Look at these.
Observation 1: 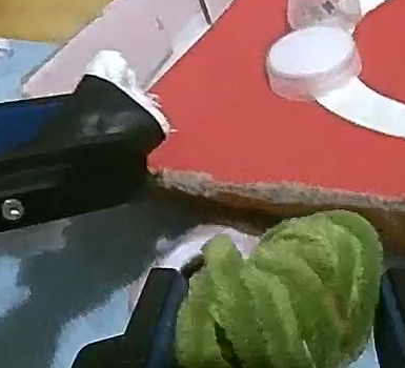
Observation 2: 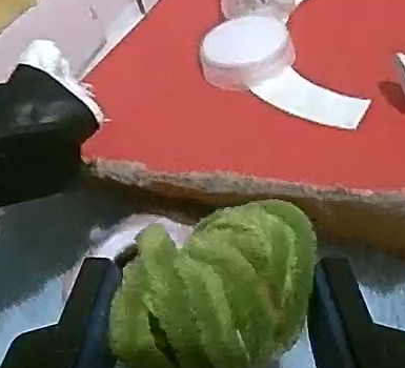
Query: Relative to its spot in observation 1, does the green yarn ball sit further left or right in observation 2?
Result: Left.
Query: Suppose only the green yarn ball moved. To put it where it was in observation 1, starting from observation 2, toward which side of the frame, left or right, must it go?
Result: Right.
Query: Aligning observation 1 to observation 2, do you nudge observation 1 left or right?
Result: Left.
